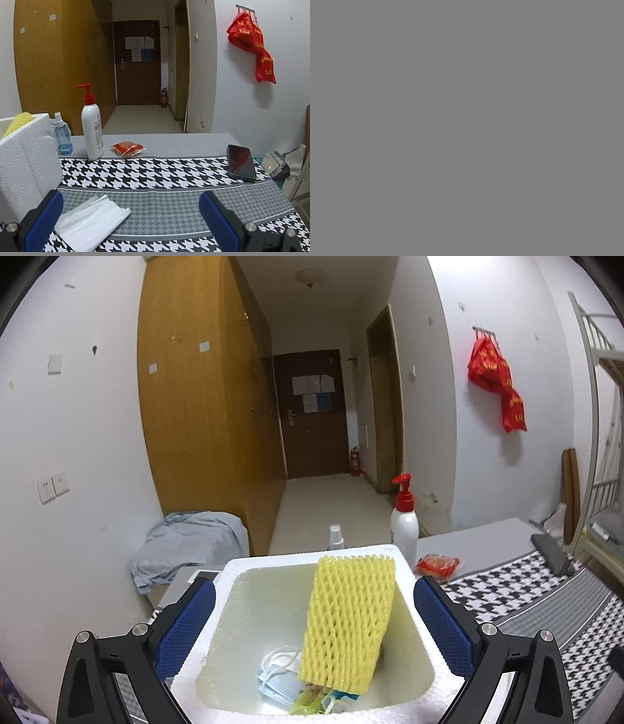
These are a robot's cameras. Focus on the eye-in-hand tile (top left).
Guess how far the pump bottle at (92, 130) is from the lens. 39.4 cm
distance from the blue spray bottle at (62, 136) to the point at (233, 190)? 46.6 cm
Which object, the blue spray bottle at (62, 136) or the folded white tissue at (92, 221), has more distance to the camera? The blue spray bottle
